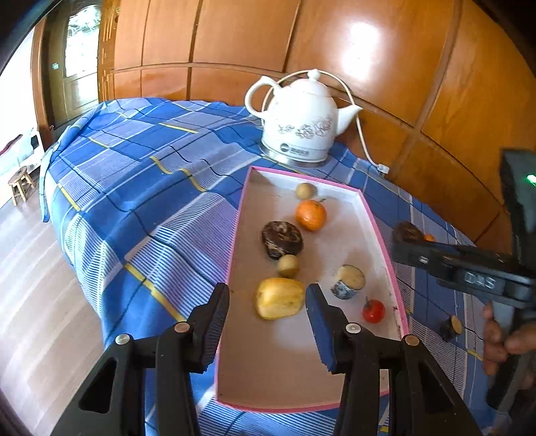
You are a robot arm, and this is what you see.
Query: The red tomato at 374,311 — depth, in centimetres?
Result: 18.2 cm
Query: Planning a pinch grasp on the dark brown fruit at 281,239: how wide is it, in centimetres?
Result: 4.5 cm
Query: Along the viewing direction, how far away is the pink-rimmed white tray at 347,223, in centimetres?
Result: 29.8 cm
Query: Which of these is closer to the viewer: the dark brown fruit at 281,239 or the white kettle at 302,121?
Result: The dark brown fruit
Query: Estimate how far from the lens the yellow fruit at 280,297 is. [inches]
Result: 6.8 in
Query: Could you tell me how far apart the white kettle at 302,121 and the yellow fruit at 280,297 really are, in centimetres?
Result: 30.4 cm
